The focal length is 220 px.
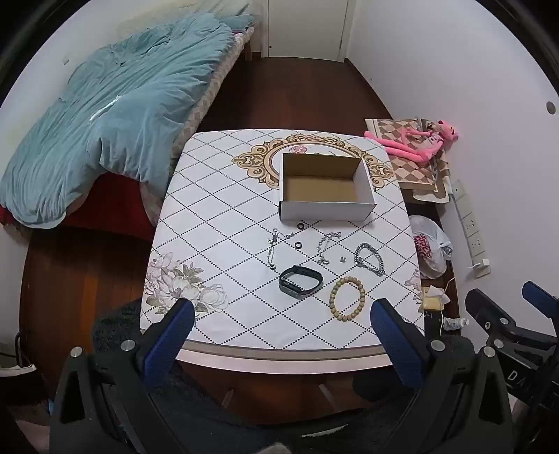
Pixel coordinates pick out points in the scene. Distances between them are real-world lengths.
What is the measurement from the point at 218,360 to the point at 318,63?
8.471 ft

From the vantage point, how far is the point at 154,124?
0.39m

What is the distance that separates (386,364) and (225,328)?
0.994 ft

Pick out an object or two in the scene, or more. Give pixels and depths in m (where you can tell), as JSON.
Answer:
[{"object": "blue duvet", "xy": [115, 115], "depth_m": 0.344}, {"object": "table", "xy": [217, 244], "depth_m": 0.401}, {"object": "black fitness band", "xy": [300, 280]}, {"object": "chunky silver chain bracelet", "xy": [369, 259]}, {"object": "wooden bead bracelet", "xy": [347, 297]}, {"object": "small stud", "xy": [342, 259], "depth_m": 0.396}]

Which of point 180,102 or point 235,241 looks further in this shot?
point 180,102

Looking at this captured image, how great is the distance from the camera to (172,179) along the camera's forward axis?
46.5 cm

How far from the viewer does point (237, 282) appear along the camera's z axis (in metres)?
0.37

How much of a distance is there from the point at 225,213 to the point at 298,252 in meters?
0.17

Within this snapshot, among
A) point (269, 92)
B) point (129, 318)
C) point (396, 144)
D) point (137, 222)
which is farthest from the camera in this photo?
point (269, 92)

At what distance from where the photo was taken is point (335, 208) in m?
0.38

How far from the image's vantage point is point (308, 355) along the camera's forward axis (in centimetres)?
32.5

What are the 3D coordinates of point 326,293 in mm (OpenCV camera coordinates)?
(81, 101, 370)

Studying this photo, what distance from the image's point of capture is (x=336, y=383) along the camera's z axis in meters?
0.59

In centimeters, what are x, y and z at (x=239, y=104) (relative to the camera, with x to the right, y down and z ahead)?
(-29.4, -94.7, 129.9)

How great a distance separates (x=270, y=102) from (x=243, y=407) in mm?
1755

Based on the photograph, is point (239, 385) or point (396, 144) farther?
point (396, 144)

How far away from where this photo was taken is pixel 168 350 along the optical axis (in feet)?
0.24

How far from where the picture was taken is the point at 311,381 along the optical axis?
2.157ft
